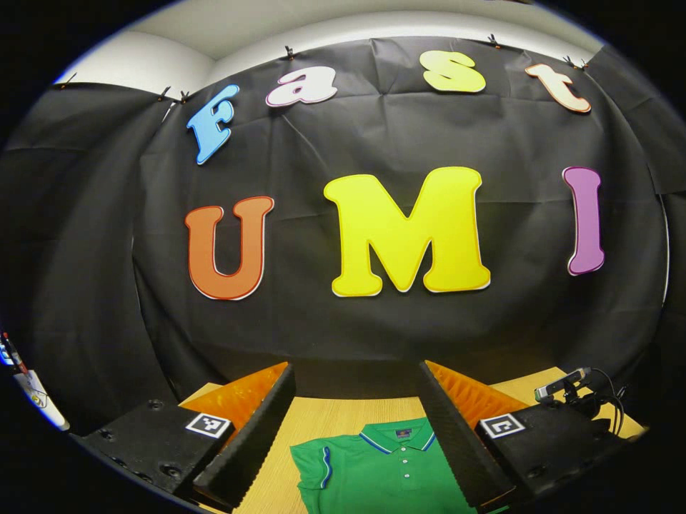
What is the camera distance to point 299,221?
0.462m

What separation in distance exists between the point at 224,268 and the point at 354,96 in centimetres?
59.2

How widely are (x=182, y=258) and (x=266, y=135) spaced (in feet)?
1.436

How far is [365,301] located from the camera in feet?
1.411

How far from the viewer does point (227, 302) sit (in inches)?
19.05

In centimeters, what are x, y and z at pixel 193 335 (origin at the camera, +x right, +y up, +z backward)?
(-43.1, -24.6, -50.5)

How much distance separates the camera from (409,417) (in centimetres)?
35.1

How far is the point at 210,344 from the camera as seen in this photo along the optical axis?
0.496 meters

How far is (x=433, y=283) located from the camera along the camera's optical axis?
0.402 m

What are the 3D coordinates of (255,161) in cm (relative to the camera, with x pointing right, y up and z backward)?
(-22.5, 27.0, -49.4)

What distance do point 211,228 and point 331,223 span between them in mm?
319

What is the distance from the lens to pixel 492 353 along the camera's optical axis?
38.2cm

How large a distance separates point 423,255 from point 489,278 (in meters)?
0.150

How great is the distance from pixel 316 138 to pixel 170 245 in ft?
1.722

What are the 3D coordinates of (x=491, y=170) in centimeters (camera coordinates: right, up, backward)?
(31.6, 21.7, -37.9)

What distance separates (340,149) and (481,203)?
32.9 cm

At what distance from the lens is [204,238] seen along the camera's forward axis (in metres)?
0.508

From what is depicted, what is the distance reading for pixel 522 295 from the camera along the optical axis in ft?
1.186
